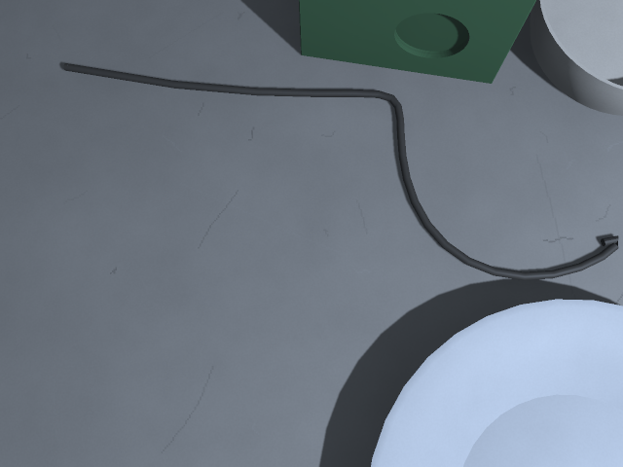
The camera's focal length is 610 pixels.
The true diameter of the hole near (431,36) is 32mm.
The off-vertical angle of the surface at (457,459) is 64 deg.
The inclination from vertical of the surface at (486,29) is 0 deg.
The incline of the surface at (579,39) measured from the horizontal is 0 deg.
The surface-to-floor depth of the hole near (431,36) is 4mm.
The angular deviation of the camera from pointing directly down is 16 deg.
